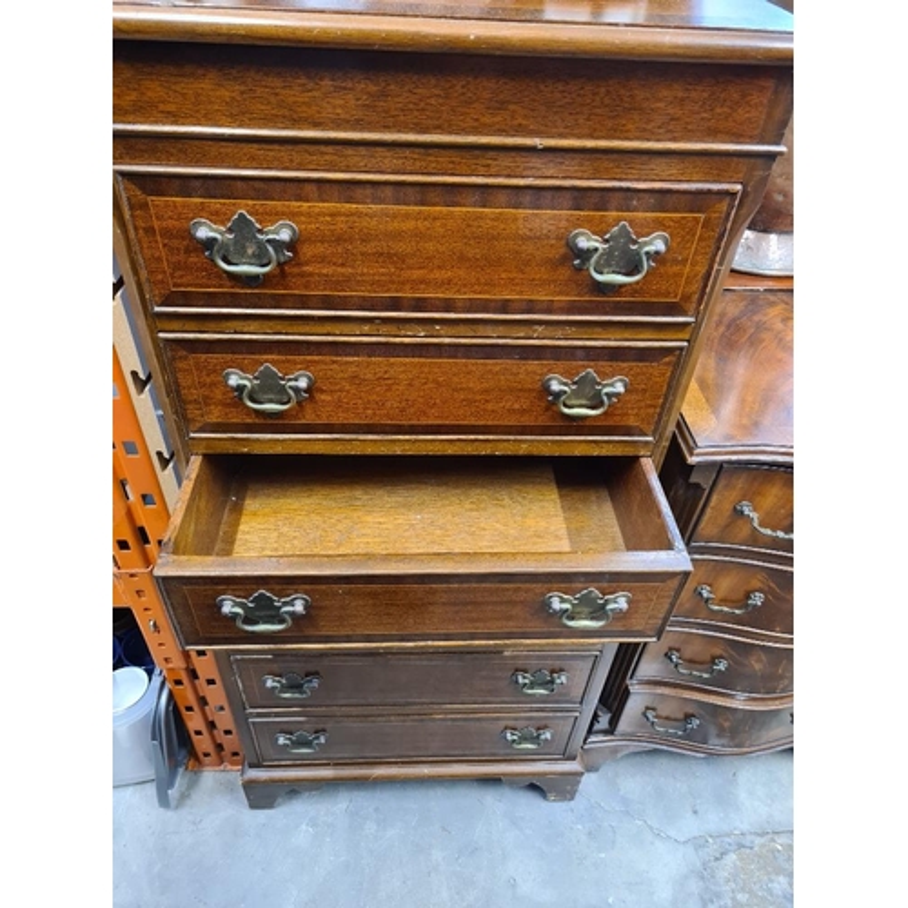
(1) What distance separates the drawer front at <425, 246> from the ornate brass handle plate at <246, 246>? Round it.
Solution: About 16 cm, straight-line.
(2) What's your best estimate of how long the drawer front at <425, 246> is? Round it.
Solution: Somewhere around 53 cm.
(3) Quick one: depth of the drawer front at <425, 246>? Round it.
Solution: It's 83 cm away.
(4) Longest side of the ornate brass handle plate at <246, 246> — how long? Round it.
Solution: It's 9 cm long.
(5) What's the camera depth reading for the ornate brass handle plate at <246, 246>? Round it.
Solution: I'd say 81 cm.
